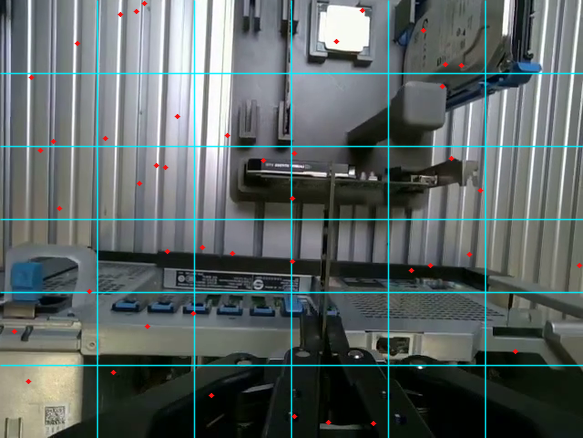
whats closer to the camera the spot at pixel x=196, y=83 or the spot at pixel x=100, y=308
spot at pixel x=100, y=308
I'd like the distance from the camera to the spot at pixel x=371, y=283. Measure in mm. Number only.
342
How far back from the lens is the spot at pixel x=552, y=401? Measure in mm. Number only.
287
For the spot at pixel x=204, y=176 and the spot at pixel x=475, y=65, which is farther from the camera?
spot at pixel x=204, y=176
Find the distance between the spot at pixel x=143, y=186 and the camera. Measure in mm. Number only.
350
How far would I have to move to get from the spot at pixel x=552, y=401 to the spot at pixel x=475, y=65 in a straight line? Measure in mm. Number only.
271
